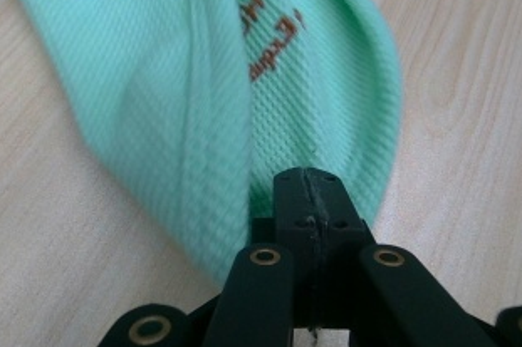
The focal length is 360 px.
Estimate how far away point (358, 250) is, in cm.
7.4
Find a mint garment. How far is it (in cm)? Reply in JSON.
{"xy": [229, 71], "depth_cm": 9.5}
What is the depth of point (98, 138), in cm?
9.8
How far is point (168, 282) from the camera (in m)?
0.10
